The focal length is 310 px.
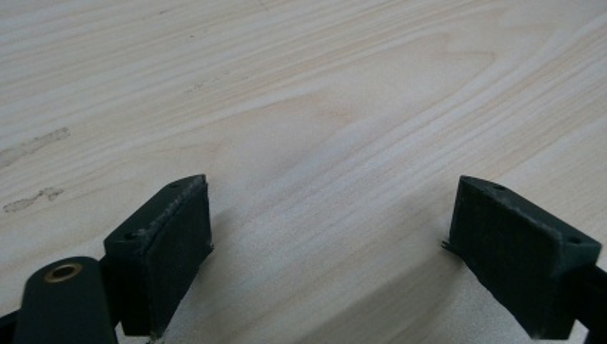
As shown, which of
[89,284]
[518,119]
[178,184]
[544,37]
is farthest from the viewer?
[544,37]

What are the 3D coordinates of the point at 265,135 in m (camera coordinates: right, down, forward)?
(-0.015, -0.015, 0.126)

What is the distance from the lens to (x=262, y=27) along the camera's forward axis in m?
0.155

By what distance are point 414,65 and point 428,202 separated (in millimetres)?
69

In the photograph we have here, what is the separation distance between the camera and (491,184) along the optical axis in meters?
0.084

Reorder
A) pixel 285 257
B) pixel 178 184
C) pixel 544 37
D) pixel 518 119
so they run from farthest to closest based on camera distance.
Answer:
pixel 544 37 > pixel 518 119 > pixel 285 257 > pixel 178 184

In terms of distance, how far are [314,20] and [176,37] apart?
6.9cm

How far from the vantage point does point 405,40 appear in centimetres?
15.2

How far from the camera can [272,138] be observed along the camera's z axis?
0.126 meters

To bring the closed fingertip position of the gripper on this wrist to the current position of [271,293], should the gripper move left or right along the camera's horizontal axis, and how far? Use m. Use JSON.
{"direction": "left", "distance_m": 0.020}

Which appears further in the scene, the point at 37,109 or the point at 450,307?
the point at 37,109

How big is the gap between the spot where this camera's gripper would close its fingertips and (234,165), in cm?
3.8

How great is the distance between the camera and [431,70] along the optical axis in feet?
0.468

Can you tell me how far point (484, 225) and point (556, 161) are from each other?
0.232ft

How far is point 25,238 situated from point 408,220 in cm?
13.3

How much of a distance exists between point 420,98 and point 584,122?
2.72 inches

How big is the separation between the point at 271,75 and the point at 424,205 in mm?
86

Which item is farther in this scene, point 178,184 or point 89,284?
point 178,184

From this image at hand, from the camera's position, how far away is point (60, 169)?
0.388ft

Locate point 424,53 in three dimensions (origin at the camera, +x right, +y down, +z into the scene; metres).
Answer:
(0.058, -0.057, 0.148)

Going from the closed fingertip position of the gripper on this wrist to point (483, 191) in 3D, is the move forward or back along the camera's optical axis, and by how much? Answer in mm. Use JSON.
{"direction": "back", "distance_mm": 34}

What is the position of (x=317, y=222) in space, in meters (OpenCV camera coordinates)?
(0.005, 0.018, 0.110)

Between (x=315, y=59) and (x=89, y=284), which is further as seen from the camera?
(x=315, y=59)

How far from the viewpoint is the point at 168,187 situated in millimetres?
81

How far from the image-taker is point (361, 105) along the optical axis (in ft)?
0.438

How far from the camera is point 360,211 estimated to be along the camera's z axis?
112mm

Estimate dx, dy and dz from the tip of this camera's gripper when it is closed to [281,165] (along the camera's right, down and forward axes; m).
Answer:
(-0.018, -0.010, 0.007)
